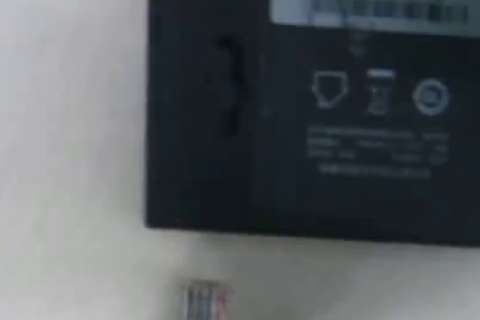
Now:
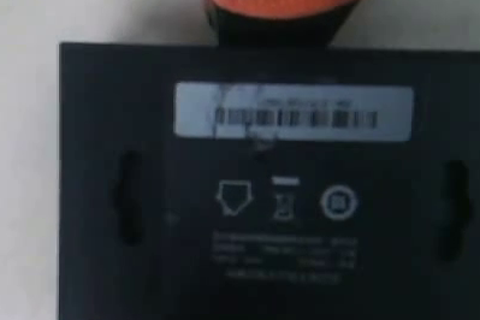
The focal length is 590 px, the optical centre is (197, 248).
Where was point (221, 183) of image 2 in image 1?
[317, 74]
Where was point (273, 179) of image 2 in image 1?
[368, 72]
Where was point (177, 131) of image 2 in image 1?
[274, 18]
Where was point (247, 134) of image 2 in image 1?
[343, 23]
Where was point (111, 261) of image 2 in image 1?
[201, 155]
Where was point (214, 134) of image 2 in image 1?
[311, 22]
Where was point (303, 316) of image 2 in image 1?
[393, 211]
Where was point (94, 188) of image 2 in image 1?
[185, 77]
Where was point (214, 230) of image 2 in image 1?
[308, 123]
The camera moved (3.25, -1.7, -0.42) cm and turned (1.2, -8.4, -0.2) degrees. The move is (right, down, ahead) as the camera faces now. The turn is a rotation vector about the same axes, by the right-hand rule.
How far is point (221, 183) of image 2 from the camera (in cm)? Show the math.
In image 1: (317, 74)
Lens distortion: small
Corrected for the turn = (317, 74) rotated by (-1.2, 8.4, 0.2) degrees = (410, 81)
Disparity in x = 410 - 221 = 189 px
Pixels from centre = 410 - 197 = 213 px
Depth = (focal length * move right - pixels from centre * move ahead) / disparity = (590 * 3.25 - 213 * (-0.42)) / 189 = (1917.5 - (-89.46)) / 189 = 2006.96 / 189 = 10.6 cm
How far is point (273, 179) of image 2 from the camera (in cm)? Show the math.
In image 1: (368, 72)
Lens distortion: small
Corrected for the turn = (368, 72) rotated by (-1.2, 8.4, 0.2) degrees = (466, 77)
Disparity in x = 466 - 273 = 193 px
Pixels from centre = 466 - 197 = 269 px
Depth = (focal length * move right - pixels from centre * move ahead) / disparity = (590 * 3.25 - 269 * (-0.42)) / 193 = (1917.5 - (-112.98)) / 193 = 2030.48 / 193 = 10.5 cm
